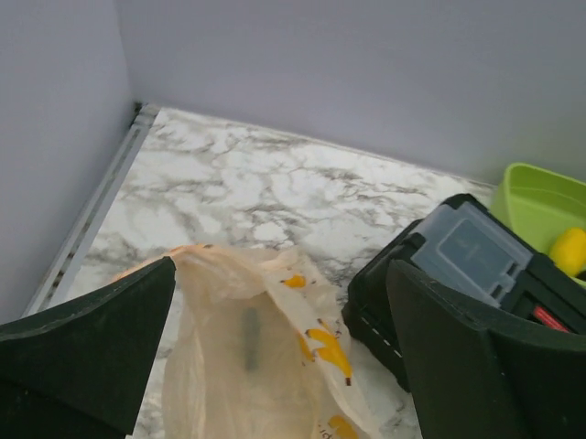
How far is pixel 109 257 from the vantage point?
1.755 ft

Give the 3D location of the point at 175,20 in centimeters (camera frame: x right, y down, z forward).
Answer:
(-20.5, -34.7, 60.6)

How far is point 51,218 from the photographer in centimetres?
52.3

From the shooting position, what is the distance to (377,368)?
0.529 metres

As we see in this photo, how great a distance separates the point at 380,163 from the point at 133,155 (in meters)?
0.502

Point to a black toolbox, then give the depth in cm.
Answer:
(467,256), 41.5 cm

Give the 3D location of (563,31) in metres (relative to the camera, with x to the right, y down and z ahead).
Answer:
(0.422, -0.303, 0.559)

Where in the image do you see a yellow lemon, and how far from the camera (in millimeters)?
(569, 251), 682 millimeters

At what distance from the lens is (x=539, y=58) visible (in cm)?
59.5

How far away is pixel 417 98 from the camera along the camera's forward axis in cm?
68.0

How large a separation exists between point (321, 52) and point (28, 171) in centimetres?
48.5

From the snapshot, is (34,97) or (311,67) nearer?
(34,97)

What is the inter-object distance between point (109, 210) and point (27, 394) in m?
0.570

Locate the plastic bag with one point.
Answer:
(256, 347)

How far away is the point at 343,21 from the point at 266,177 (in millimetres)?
298

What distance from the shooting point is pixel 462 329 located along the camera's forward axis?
85 millimetres

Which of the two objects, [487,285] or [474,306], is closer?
[474,306]

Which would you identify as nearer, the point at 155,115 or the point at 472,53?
the point at 472,53

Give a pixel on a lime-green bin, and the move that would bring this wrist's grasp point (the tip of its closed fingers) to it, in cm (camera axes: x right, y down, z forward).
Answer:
(536, 197), offset (55.2, -8.0, 65.5)

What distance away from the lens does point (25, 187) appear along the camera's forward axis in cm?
45.5

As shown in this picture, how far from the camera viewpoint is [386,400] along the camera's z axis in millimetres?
507
